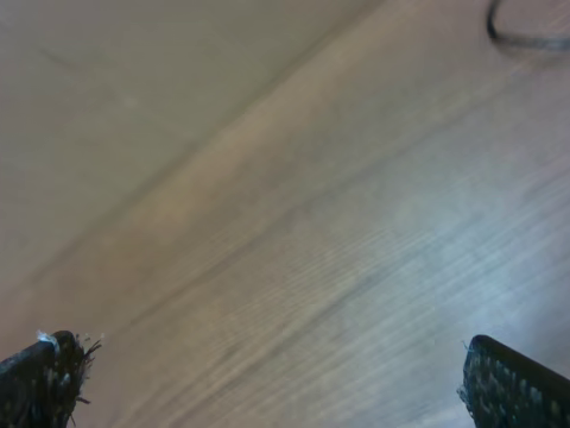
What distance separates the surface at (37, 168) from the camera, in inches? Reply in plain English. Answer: Relative to the camera, the surface at (37, 168) sits at a depth of 17.3 inches.
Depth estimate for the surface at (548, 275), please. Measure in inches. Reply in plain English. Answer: Looking through the camera, the surface at (548, 275) is about 11.1 inches away.
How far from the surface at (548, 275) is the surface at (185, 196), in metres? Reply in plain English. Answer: Taking depth into account, the surface at (185, 196) and the surface at (548, 275) are 0.385 metres apart.
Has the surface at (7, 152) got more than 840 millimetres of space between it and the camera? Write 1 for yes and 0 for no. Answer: 0
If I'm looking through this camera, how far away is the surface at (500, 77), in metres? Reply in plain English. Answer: The surface at (500, 77) lies at roughly 0.334 metres from the camera.
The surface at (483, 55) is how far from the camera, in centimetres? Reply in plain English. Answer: From the lens, the surface at (483, 55) is about 34.6 centimetres away.
